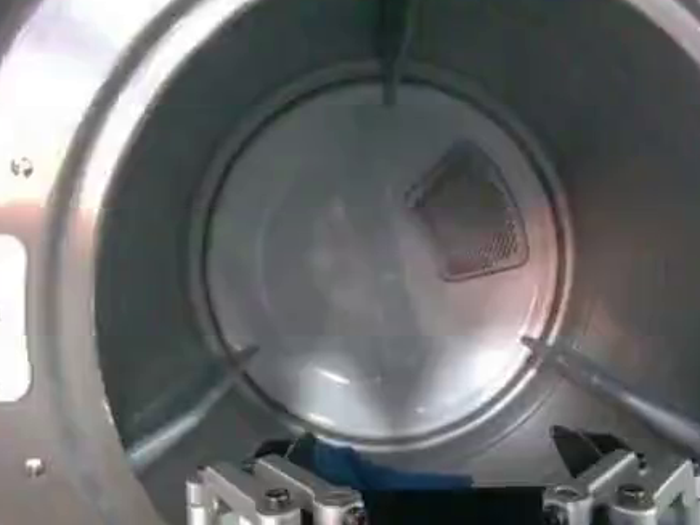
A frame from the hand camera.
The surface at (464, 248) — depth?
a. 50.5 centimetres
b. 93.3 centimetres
b
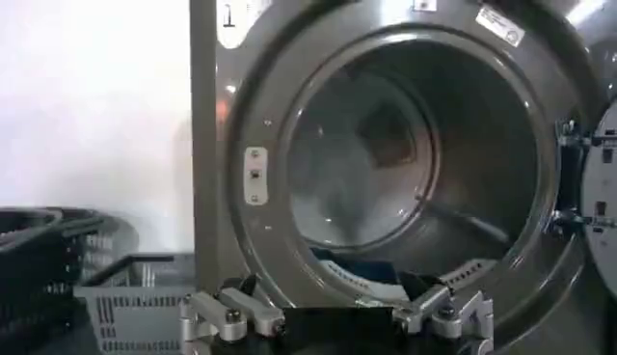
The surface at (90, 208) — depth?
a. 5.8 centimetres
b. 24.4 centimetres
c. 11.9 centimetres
c
